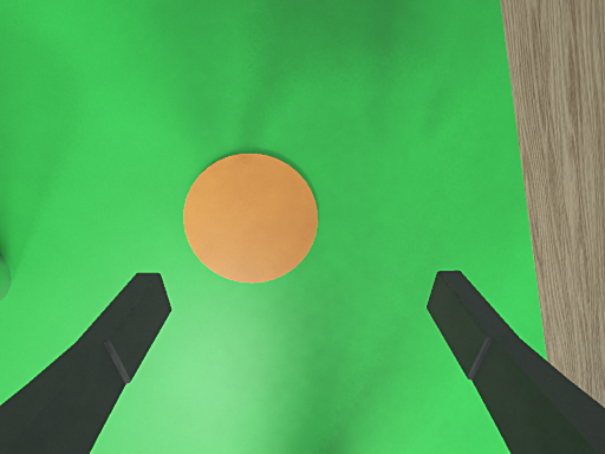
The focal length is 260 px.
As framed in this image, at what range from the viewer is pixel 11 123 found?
0.495ft

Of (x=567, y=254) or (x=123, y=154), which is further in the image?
(x=567, y=254)

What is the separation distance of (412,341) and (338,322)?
0.237ft

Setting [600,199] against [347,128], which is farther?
[600,199]

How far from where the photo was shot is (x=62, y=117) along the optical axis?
15.4 centimetres

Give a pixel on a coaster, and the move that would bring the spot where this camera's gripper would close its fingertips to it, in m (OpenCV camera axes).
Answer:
(251,218), offset (-0.034, -0.033, 0.072)

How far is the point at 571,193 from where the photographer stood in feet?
4.064

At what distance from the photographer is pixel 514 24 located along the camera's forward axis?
1.028 m

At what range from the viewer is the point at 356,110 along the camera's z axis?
17.8cm

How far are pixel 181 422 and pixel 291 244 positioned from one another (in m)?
0.173

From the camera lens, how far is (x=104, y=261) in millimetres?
175

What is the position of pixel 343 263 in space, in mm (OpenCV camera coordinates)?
(31, 28, 201)

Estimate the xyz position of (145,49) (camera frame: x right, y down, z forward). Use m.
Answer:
(-0.092, -0.104, 0.153)

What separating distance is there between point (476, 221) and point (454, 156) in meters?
0.057

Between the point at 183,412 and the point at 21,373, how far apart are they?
0.377 ft

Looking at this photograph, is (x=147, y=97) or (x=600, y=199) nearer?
(x=147, y=97)

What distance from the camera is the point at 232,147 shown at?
171 millimetres

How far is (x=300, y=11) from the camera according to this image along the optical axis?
0.160 metres
